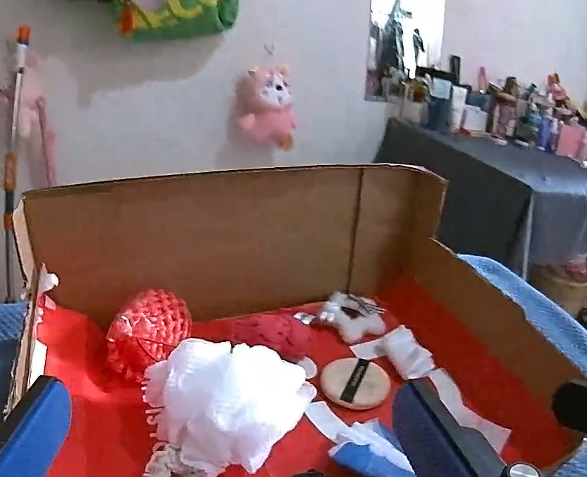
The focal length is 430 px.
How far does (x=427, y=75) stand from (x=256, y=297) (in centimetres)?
121.2

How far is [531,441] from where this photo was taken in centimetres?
26.8

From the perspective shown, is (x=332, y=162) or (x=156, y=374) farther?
(x=332, y=162)

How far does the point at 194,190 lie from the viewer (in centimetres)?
32.5

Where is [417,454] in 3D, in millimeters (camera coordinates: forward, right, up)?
(95, 32, -52)

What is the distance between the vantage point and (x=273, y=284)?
0.392 m

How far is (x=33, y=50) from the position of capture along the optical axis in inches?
38.44

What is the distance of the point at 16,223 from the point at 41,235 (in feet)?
0.116

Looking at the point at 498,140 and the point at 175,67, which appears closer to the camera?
the point at 175,67

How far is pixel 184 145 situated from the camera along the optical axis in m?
1.256

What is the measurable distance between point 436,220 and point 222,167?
1.013m

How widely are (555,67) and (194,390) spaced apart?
202.0 cm

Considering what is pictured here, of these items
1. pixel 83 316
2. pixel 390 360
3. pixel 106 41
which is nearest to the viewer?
pixel 83 316

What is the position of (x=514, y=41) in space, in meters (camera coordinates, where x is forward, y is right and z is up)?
(1.460, 0.915, 0.789)

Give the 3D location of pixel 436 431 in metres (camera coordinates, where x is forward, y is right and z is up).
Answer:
(0.087, 0.034, -0.042)

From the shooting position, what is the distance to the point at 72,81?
3.483 ft

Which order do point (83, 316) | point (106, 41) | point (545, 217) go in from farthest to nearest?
point (106, 41)
point (545, 217)
point (83, 316)

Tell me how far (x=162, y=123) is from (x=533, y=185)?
1.009 metres

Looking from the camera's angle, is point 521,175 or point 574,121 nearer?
point 521,175

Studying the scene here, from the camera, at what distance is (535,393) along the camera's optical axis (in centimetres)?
28.7

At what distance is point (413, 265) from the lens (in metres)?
0.434

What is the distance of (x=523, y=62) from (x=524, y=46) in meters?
0.069

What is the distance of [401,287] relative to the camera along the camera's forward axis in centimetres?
43.9
